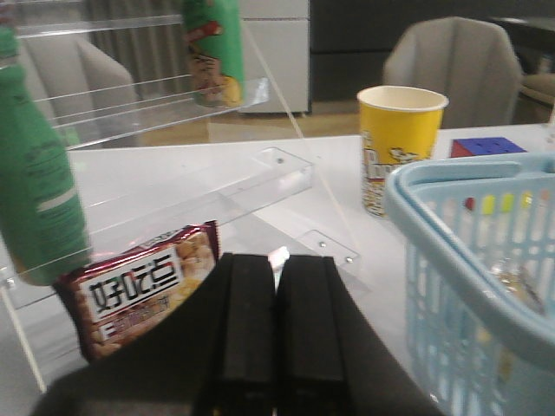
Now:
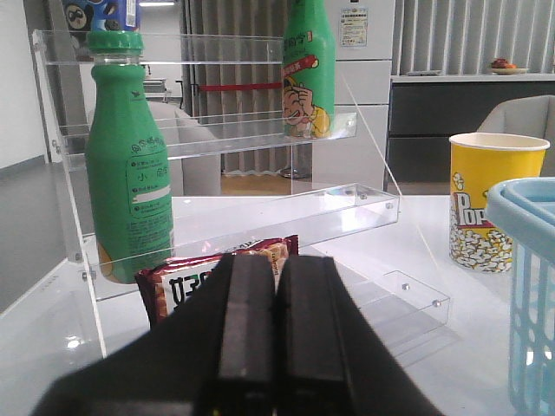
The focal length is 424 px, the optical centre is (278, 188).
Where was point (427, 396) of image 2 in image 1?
hidden
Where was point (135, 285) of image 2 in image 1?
[55, 290]
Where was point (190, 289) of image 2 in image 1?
[111, 291]
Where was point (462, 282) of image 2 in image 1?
[371, 230]
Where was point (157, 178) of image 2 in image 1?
[59, 183]
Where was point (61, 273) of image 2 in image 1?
out of view
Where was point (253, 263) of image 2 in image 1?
on the gripper
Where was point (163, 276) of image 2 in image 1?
[82, 284]
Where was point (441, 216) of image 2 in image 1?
[357, 160]
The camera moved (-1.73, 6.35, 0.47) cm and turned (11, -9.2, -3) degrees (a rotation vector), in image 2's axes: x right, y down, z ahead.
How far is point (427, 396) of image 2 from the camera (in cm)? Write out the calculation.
Same point in image 1: hidden, so can't triangulate
Depth by eye: about 37.4 cm
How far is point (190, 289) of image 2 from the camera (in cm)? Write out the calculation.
Same point in image 1: (111, 291)
Lens distortion: small
Corrected for the turn = (111, 291) rotated by (-11, 9.2, 3) degrees = (170, 367)
Parallax in y = 367 - 289 = 78 px
Pixels from centre = 367 - 188 = 179 px
Depth = (focal length * move down - pixels from centre * move ahead) / parallax = (424 * 6.35 - 179 * 0.47) / 78 = (2692.4 - 84.13) / 78 = 2608.27 / 78 = 33.4 cm
